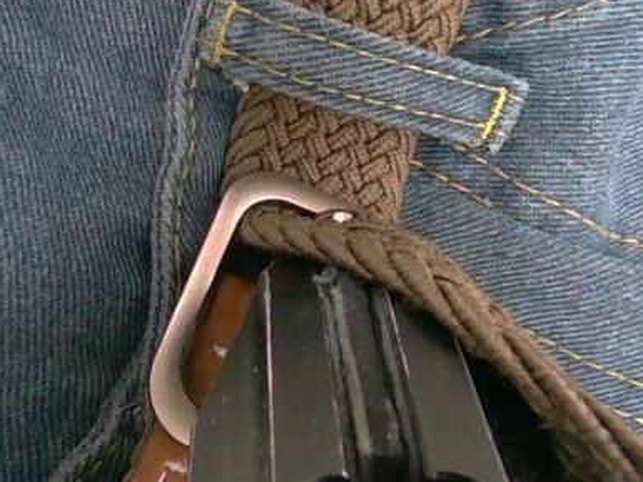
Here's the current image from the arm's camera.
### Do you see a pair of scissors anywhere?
No, there aren't any scissors

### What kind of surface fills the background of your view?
The background is blue denim fabric with yellowish stitching.

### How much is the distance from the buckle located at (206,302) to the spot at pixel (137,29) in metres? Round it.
0.04 metres

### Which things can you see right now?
Jeans with a belt loop, a braided brown belt, a metal buckle and black gripper fingers

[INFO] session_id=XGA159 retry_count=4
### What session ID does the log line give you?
The session ID is XGA159.

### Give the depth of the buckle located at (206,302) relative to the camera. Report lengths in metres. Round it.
0.08 metres

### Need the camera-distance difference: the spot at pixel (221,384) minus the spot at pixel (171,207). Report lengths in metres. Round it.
-0.03 metres

